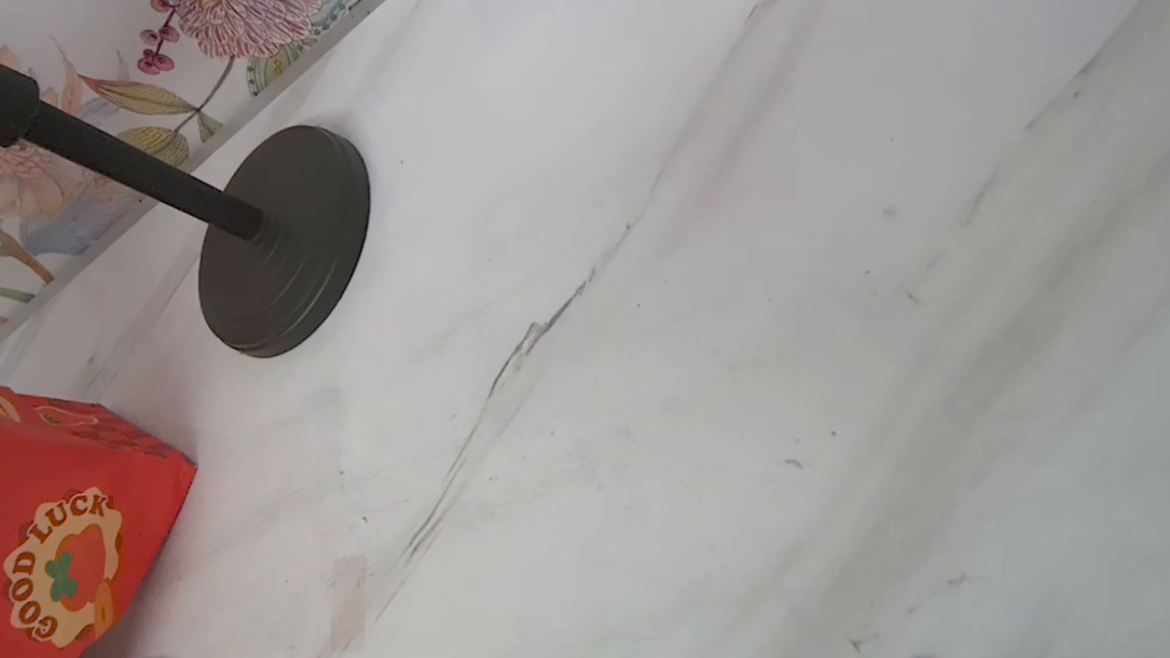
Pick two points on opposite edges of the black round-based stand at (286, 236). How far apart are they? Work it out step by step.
Real size ≈ 10.9 cm
Opposite edges: (238, 349), (331, 133)
Apparent size = √((331 - 238)² + (349 - 133)²) = 235 px
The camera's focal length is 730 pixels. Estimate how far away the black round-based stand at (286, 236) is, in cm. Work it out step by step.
Depth = focal length × real size / apparent size = 730 × 10.9 / 235 = 33.9 cm
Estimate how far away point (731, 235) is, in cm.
23.9
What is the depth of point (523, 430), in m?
0.26
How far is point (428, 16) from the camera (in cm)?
36.8
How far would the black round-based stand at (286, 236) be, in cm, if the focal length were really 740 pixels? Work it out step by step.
Depth = focal length × real size / apparent size = 740 × 10.9 / 235 = 34.3 cm
